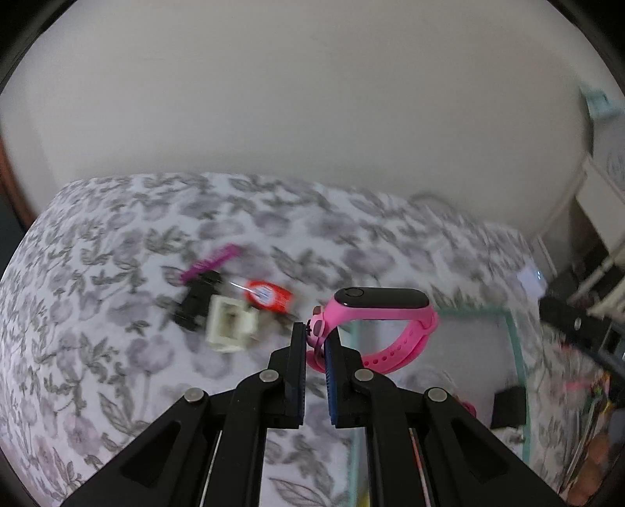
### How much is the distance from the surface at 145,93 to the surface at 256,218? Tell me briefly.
36.5 cm

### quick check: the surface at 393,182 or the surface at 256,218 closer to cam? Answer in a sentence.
That would be the surface at 256,218.

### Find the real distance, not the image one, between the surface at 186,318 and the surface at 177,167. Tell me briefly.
Close to 36.4 cm.

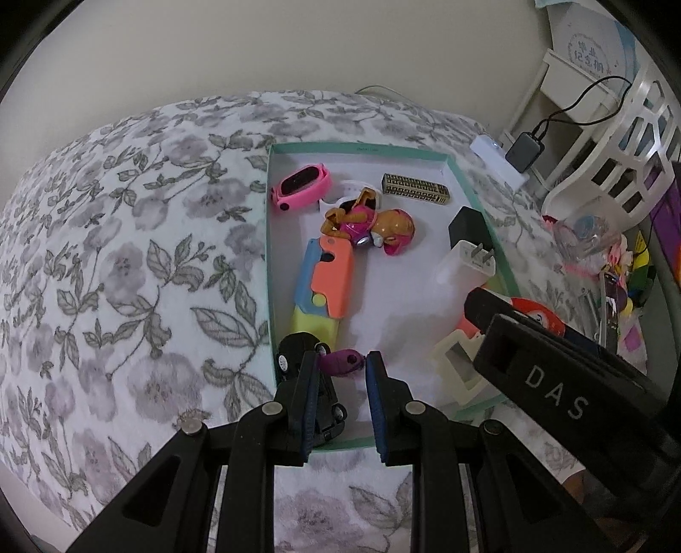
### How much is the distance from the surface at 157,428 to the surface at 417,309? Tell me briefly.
24.4 cm

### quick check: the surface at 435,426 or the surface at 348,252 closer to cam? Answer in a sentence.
That would be the surface at 435,426.

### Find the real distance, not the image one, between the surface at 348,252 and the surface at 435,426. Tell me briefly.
Close to 16.2 cm.

